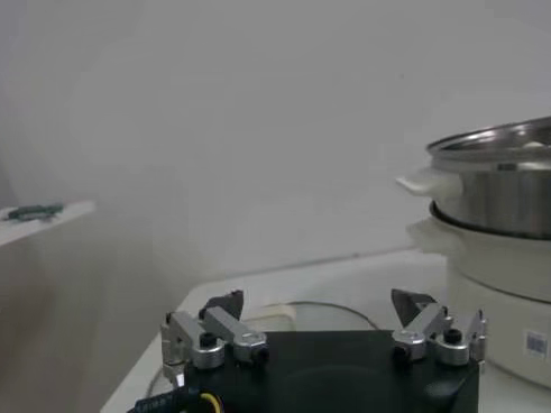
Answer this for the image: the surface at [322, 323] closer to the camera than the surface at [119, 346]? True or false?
true
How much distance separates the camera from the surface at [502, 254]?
approx. 30.7 cm
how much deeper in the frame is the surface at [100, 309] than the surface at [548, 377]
approx. 52.2 cm
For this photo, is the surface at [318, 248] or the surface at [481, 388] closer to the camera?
the surface at [481, 388]
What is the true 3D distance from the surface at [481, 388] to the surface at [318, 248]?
approx. 42.8 cm
